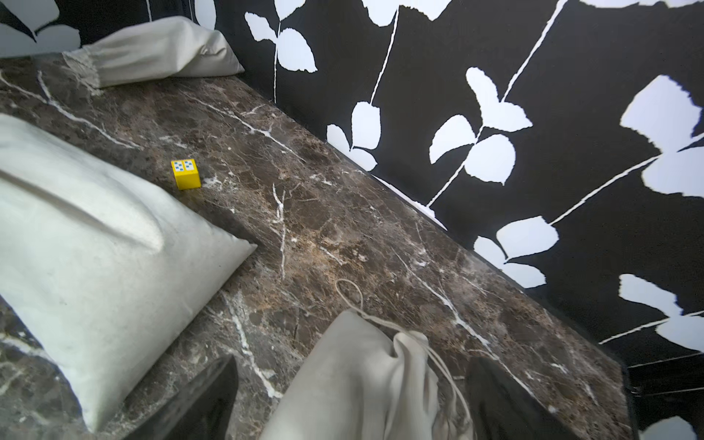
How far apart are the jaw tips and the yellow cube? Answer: about 36.5 cm
